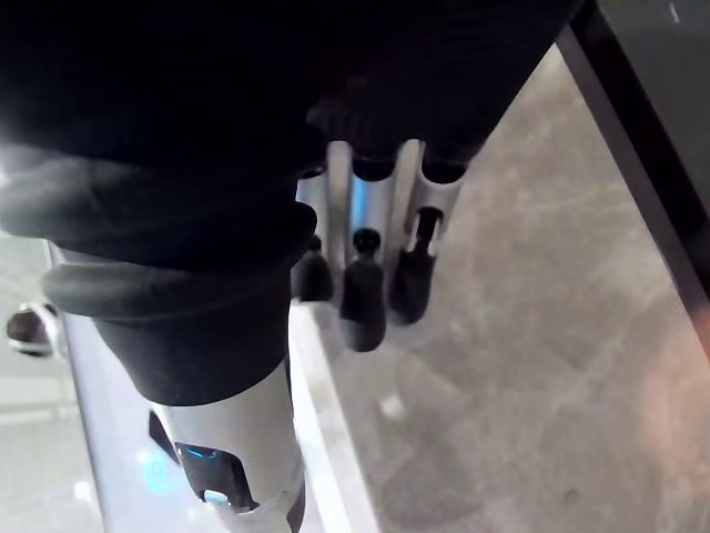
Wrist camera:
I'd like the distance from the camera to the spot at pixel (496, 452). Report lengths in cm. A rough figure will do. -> It's about 16 cm away.
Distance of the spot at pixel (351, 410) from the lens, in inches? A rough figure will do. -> I'd say 6 in.
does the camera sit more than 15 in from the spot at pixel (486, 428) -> no
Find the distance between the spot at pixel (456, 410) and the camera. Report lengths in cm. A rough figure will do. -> Roughly 16 cm from the viewpoint.
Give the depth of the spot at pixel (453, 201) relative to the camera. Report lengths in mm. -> 127 mm, roughly.
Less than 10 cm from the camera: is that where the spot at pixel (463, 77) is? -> yes
